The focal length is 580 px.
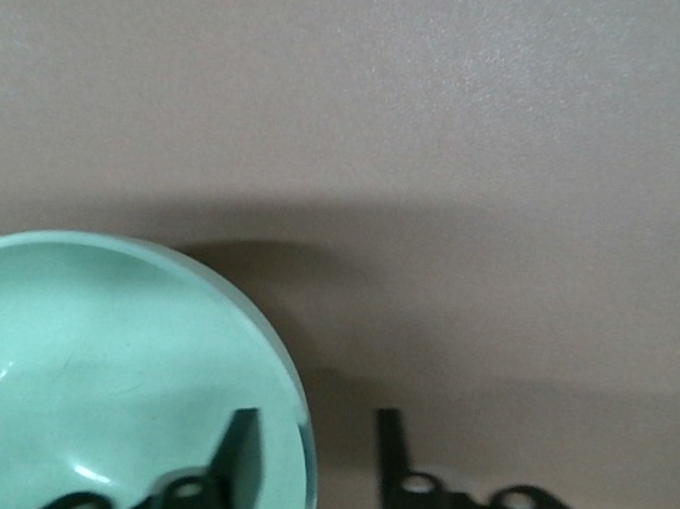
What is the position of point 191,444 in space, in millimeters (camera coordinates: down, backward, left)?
(68, -209, 53)

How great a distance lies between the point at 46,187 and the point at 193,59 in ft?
0.224

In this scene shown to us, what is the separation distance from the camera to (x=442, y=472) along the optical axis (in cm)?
20.7

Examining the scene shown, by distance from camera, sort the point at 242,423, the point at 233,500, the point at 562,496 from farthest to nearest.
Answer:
the point at 562,496 > the point at 242,423 > the point at 233,500

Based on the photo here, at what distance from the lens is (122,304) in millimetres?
202

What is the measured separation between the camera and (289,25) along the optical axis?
18.3cm

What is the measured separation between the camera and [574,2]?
174 millimetres

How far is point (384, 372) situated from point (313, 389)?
26mm

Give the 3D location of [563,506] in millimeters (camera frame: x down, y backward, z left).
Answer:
(48, -109, -42)

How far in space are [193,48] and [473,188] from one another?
10.3 centimetres

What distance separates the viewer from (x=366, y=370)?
20.2 centimetres

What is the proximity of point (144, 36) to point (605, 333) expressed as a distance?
0.602ft

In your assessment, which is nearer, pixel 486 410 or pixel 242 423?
pixel 242 423

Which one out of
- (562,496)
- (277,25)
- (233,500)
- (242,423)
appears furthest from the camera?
(562,496)

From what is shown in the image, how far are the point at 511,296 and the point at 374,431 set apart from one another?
68 millimetres

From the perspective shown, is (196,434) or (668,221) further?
(196,434)

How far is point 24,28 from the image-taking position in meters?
0.190

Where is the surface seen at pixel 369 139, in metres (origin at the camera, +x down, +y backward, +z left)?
(-0.038, -0.187, -0.010)

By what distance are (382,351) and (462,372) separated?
2.9cm

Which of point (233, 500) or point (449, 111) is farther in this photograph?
point (449, 111)

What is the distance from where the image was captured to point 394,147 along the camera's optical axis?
0.613 feet

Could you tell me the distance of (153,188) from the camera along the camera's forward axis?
7.74 inches

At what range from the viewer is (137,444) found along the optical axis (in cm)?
21.2
